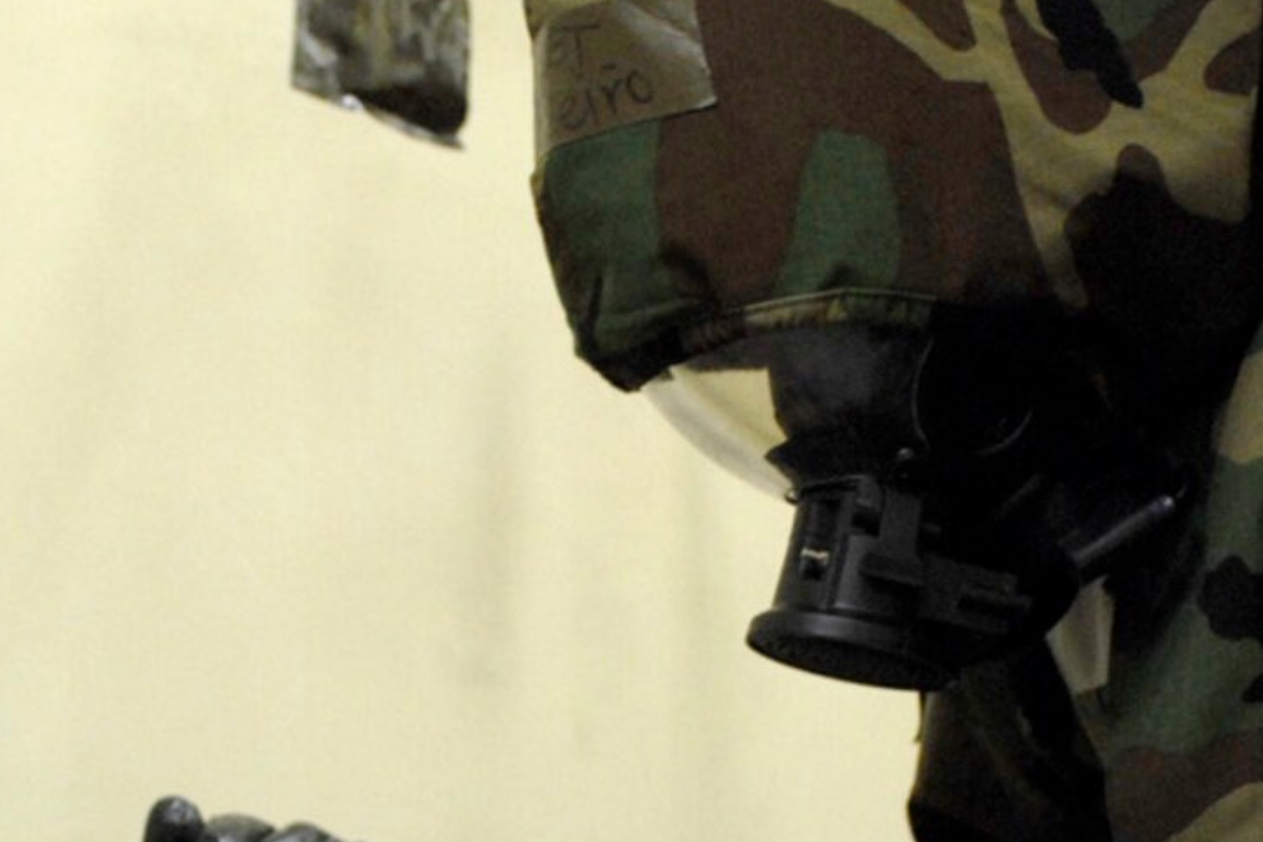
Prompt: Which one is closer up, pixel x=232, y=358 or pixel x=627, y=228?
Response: Pixel x=627, y=228 sits closer.

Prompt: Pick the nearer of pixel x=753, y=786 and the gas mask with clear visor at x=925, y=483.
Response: It looks like the gas mask with clear visor at x=925, y=483 is nearer.

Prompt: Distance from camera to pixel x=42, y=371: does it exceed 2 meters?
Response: yes

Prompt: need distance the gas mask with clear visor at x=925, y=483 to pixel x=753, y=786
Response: Around 1.03 meters, point to point.

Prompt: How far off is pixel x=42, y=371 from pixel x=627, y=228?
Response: It comes to 0.79 meters.

